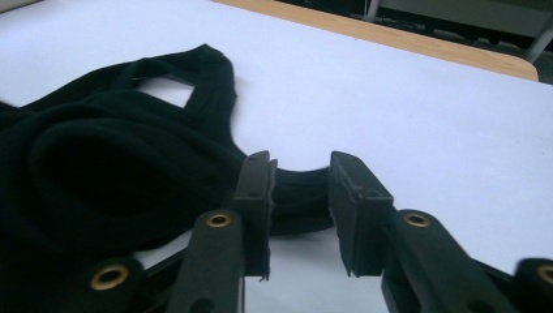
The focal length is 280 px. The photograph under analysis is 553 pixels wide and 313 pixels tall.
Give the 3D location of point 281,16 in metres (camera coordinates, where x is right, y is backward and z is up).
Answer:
(0.008, -0.408, 0.202)

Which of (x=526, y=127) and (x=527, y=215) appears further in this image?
(x=526, y=127)

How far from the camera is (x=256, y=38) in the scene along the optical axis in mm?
323

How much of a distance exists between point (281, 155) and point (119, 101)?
12.0 centimetres

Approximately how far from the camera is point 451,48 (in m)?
0.361

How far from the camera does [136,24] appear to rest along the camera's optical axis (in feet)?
1.110

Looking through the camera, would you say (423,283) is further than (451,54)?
No

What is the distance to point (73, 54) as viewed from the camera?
11.34 inches

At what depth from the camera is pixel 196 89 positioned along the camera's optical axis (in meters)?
0.236

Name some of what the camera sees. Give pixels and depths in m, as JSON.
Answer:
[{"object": "strap", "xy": [296, 187], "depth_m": 0.177}]

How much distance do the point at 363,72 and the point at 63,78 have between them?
28.4 cm

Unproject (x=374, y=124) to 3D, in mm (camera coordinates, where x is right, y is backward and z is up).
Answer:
(80, -229, 26)

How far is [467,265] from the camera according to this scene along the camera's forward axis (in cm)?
5.5

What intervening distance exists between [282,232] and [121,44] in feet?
0.907

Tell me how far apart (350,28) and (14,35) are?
1.307ft

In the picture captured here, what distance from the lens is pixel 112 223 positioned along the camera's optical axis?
5.92 inches

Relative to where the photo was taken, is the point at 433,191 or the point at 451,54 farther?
the point at 451,54

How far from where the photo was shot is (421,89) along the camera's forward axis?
264 mm
